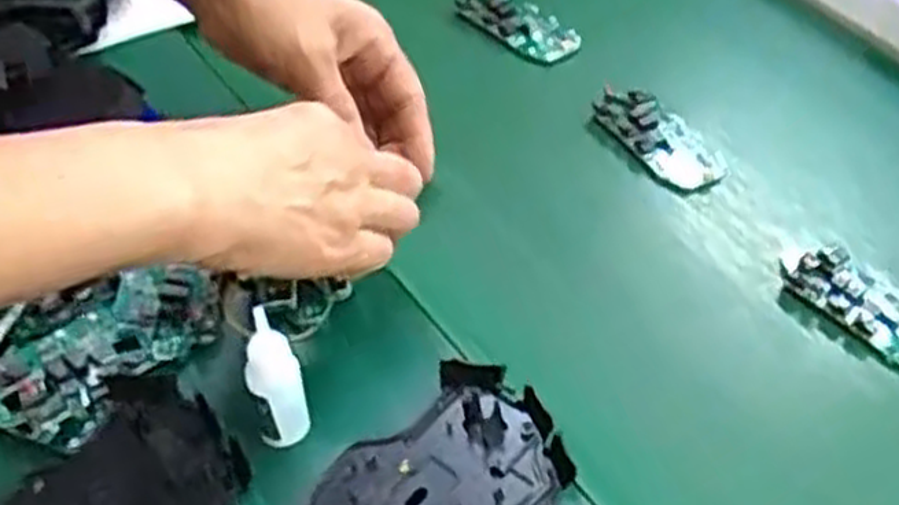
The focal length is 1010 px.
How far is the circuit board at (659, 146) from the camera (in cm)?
61.2
